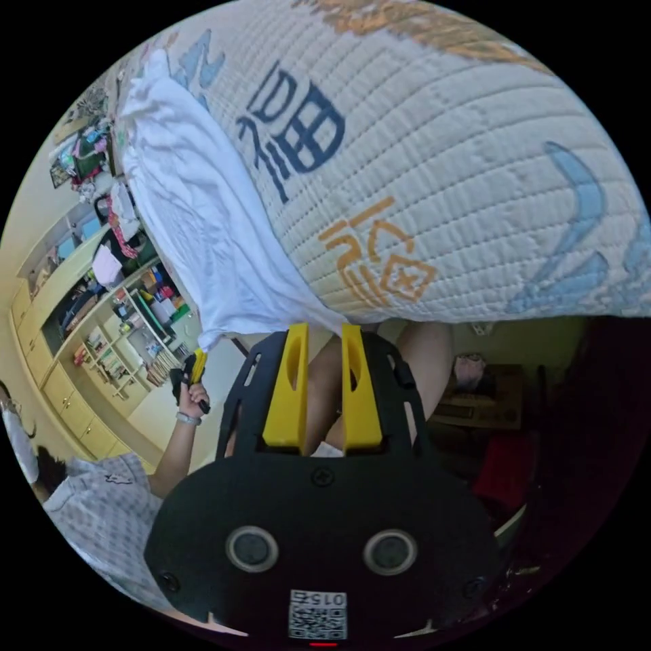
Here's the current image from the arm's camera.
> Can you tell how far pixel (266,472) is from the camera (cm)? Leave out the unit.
4.4
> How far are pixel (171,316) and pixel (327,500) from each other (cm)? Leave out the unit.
253.5
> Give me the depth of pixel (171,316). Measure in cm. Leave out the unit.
179.3
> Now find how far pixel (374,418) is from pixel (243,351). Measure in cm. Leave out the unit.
287.6
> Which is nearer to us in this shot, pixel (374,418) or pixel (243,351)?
pixel (374,418)
